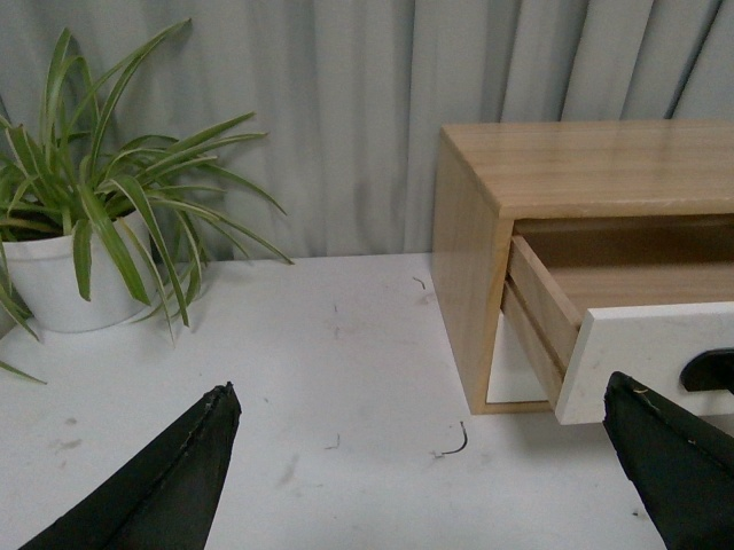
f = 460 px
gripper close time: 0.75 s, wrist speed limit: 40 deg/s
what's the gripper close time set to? The gripper close time is 0.75 s.
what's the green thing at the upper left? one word Plant
From the camera, how far is the white pot seen at <57, 280>? A rough figure will do. Write numbers in words. four hundred seventy-eight millimetres
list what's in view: A potted plant, a wooden cabinet with an open drawer, a curtain, a scuffed white tabletop and two dark gripper fingers.
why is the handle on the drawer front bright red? It isn't, the handle is black.
